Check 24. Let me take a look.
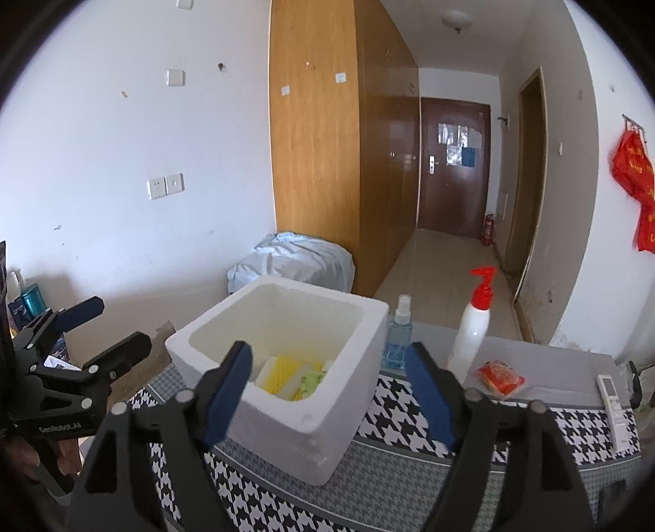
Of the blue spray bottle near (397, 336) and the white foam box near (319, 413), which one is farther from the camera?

the blue spray bottle

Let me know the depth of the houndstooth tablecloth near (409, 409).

12.3 in

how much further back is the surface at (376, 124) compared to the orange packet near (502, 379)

41.3 in

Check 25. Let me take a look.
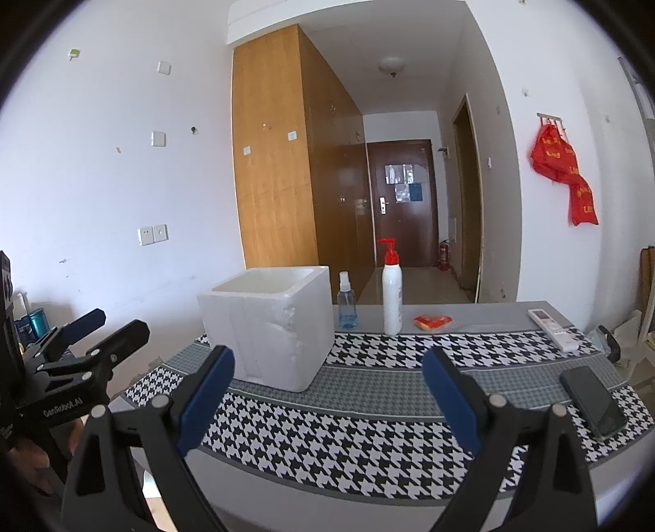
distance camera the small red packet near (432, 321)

19.6 in

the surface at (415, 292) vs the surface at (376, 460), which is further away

the surface at (415, 292)

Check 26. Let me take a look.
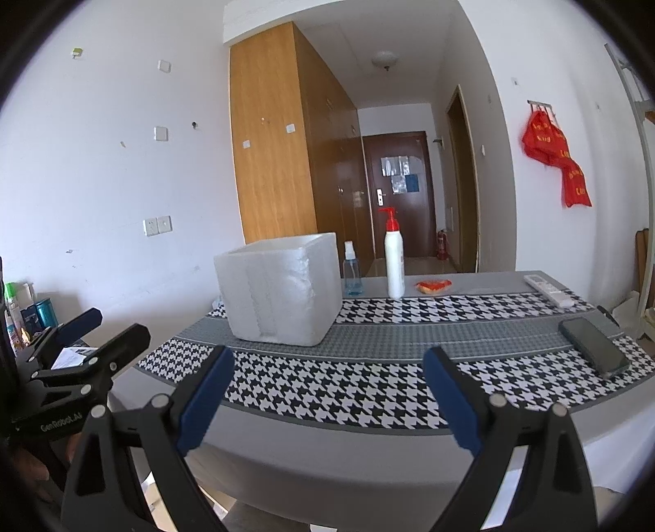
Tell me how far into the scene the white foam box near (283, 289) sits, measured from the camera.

15.0 in

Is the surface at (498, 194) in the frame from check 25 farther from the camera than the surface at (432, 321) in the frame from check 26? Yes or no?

yes

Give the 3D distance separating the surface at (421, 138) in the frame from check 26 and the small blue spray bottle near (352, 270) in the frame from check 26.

148.9 in

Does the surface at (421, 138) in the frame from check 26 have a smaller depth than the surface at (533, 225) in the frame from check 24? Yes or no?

no

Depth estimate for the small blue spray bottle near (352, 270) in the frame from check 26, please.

23.3 in

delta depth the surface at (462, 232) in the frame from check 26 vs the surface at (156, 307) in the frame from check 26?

60.3 in

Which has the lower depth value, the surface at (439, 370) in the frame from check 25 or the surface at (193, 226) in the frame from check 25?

the surface at (439, 370) in the frame from check 25

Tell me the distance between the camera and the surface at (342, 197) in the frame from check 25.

87.1 in

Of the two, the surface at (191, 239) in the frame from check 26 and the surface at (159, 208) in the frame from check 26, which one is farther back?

the surface at (191, 239) in the frame from check 26

